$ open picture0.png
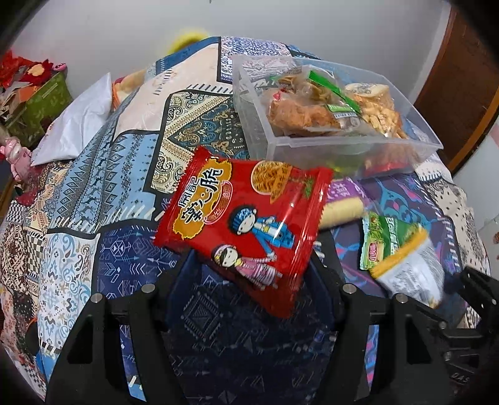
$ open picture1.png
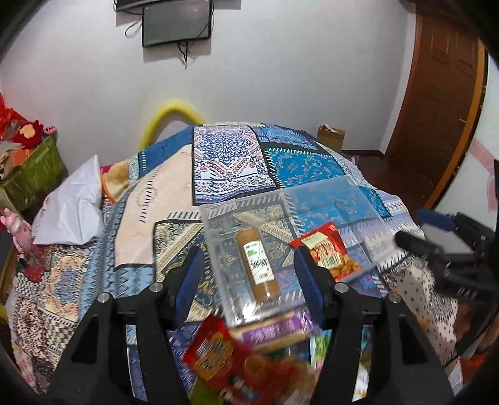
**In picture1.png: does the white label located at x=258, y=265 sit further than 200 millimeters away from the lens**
yes

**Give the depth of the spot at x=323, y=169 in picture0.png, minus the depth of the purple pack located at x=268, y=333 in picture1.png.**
-76 millimeters

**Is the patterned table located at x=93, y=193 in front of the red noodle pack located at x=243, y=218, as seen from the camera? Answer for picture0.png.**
no

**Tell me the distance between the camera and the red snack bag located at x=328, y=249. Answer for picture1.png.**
approx. 256 millimeters

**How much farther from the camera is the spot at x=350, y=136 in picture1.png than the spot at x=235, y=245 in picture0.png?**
1483 millimeters

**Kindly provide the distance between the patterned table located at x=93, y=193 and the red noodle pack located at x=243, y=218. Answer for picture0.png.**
approx. 213 millimeters

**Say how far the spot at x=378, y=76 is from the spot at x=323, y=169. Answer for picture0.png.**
approx. 265 millimeters

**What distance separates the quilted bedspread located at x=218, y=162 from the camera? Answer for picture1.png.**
approx. 419 millimeters

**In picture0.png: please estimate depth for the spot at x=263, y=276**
approx. 95 millimeters

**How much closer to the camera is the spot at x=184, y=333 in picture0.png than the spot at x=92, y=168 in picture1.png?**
453 millimeters

